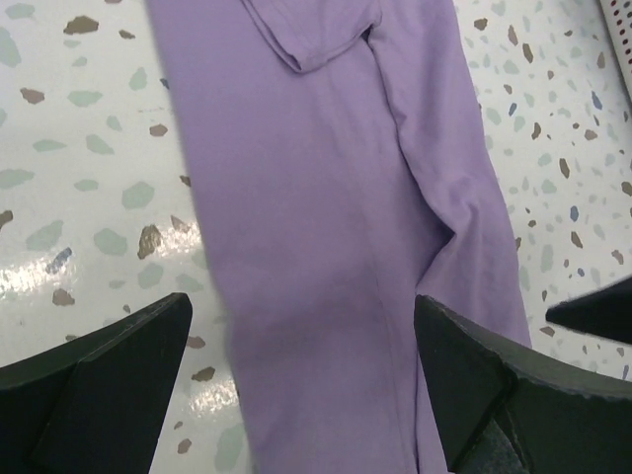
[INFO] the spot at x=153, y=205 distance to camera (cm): 22.7
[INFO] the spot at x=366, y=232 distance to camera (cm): 27.4
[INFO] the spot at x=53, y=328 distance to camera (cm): 20.0
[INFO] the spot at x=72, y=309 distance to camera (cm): 20.5
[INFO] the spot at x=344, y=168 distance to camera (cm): 27.5
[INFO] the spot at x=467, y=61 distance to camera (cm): 34.3
